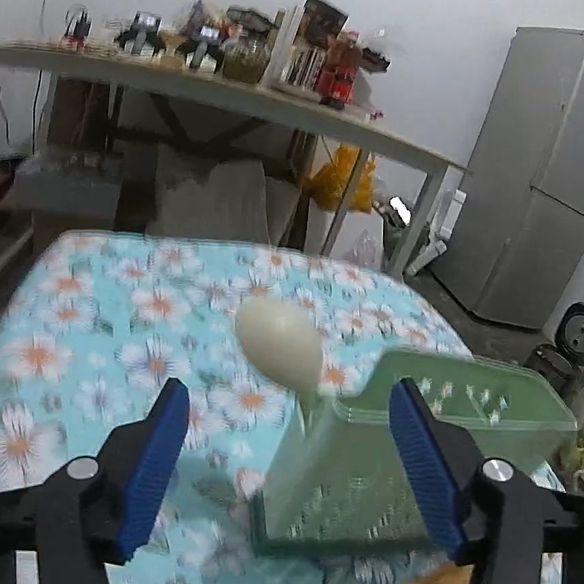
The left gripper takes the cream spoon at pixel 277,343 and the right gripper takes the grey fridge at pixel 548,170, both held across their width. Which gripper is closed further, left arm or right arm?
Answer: left arm
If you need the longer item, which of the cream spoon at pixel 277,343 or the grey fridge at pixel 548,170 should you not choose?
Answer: the cream spoon
